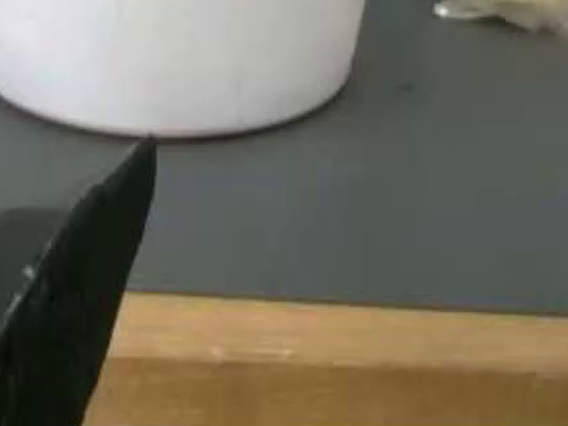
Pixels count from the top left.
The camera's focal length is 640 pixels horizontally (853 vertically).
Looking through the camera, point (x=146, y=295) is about 0.213 metres away.
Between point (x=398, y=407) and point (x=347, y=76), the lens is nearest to point (x=398, y=407).
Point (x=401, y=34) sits 0.426 metres from the camera.
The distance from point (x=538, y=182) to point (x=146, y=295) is 0.178 metres.
